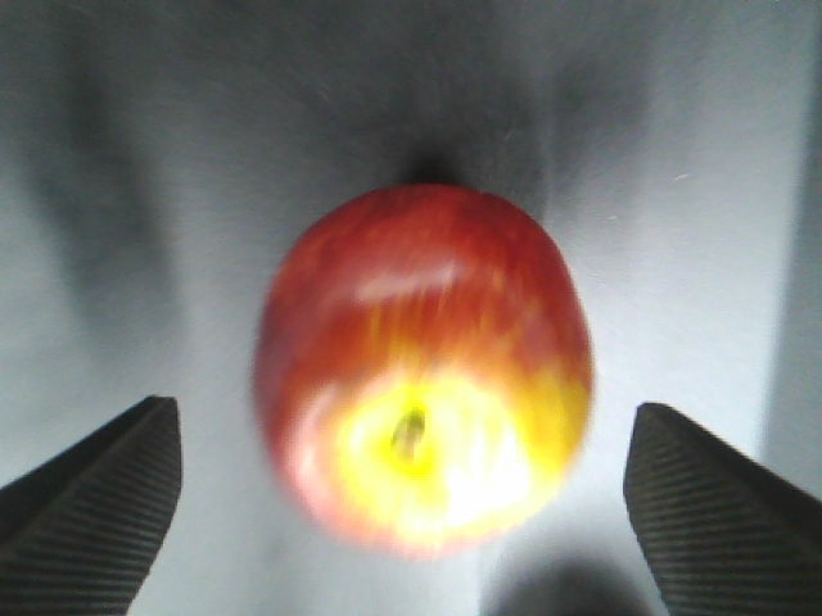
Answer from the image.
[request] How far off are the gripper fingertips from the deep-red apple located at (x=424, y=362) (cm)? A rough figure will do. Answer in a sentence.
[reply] The deep-red apple located at (x=424, y=362) sits 2 centimetres from the gripper's fingertips.
